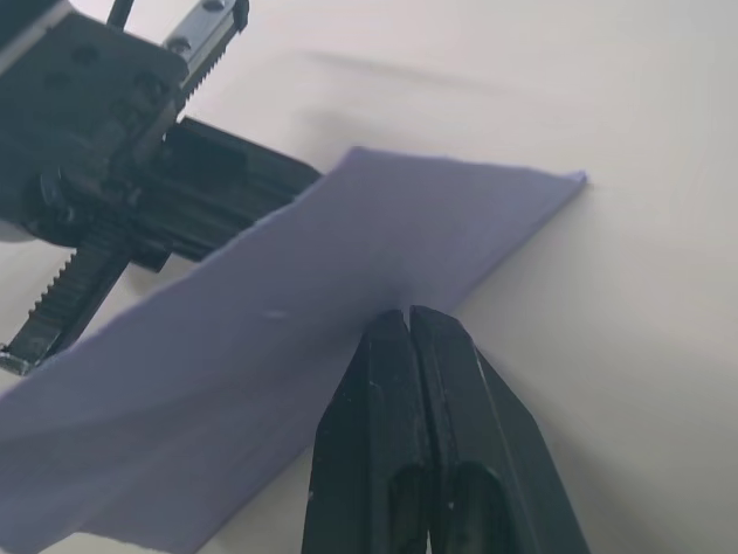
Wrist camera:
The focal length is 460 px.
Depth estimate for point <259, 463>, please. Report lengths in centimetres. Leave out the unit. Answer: 10.0
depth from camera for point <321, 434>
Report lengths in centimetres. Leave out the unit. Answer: 6.5
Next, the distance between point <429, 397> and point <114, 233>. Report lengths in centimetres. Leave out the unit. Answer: 9.0
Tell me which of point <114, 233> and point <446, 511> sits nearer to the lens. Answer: point <446, 511>
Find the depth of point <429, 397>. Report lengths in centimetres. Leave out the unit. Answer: 6.5
